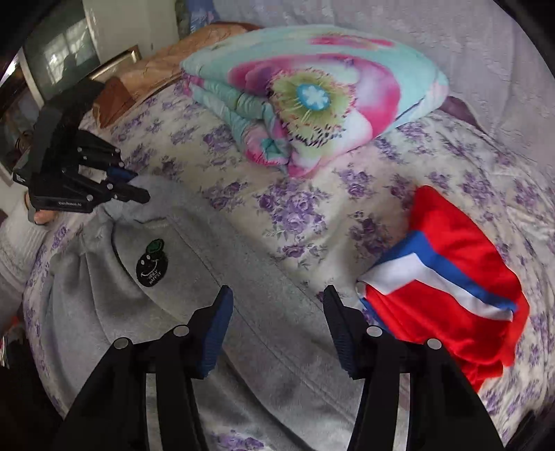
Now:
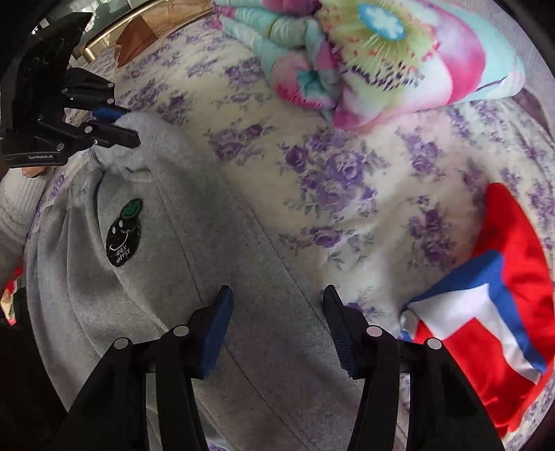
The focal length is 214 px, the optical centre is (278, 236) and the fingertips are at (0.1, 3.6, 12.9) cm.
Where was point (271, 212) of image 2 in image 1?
[255, 240]
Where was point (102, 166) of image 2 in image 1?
[112, 219]
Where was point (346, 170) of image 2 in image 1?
[300, 205]
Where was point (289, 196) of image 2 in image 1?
[266, 228]
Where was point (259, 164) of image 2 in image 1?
[242, 210]
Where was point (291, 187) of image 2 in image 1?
[266, 222]
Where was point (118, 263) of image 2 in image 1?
[151, 283]
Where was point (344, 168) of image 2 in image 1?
[299, 204]
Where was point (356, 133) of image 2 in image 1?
[304, 179]
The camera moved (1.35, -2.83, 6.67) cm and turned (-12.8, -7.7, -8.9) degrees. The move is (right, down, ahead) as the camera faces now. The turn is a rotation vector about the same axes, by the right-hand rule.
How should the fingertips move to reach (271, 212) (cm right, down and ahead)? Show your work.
Match in image 1: (255, 240)
Lens distortion: small
With the camera's turn undone = (255, 240) rotated by (12.8, 7.7, 8.9) degrees = (287, 190)
Parallax in y = 190 - 212 = -22 px
Pixels from centre = 190 - 236 = -46 px
Depth = (focal length * move down - pixels from centre * move ahead) / parallax = (214 * (-2.83) - (-46) * 6.67) / (-22) = (-605.62 - (-306.82)) / (-22) = -298.8 / (-22) = 13.6 cm
Right of the camera = (x - centre x) * depth / focal length = (271 - 278) * 13.6 / 214 = -0.4 cm
Down from the camera = (y - centre y) * depth / focal length = (212 - 236) * 13.6 / 214 = -1.5 cm
Offset = (right, down, depth) - fingertips = (-0.4, -1.5, 13.6) - (0.1, 3.6, 12.9) = (-0.5, -5.1, 0.7) cm
Between the fingers? no
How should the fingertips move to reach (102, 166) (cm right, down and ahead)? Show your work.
Match in image 1: (112, 219)
Lens distortion: too large to triangulate
Estimated depth ~ 15.1 cm
Right of the camera ~ -17.7 cm
Down from the camera ~ -7.0 cm
Offset = (right, down, depth) - fingertips = (-17.7, -7.0, 15.1) - (0.1, 3.6, 12.9) = (-17.8, -10.6, 2.2) cm
Between the fingers? no
